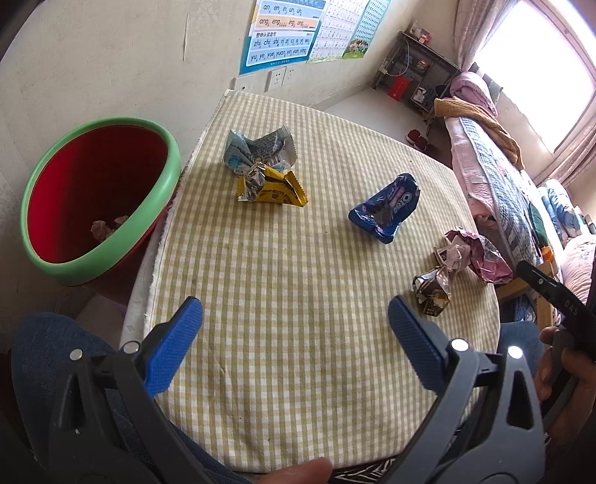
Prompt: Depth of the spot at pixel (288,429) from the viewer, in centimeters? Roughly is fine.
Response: 15 cm

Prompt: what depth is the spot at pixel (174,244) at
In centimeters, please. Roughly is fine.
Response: 21 cm

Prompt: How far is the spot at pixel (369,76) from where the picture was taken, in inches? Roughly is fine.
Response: 65 in

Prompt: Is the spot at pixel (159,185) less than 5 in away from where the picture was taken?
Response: No

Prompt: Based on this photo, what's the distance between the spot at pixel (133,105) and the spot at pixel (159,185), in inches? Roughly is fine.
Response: 13 in

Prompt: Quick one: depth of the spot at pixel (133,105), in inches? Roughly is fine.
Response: 13 in

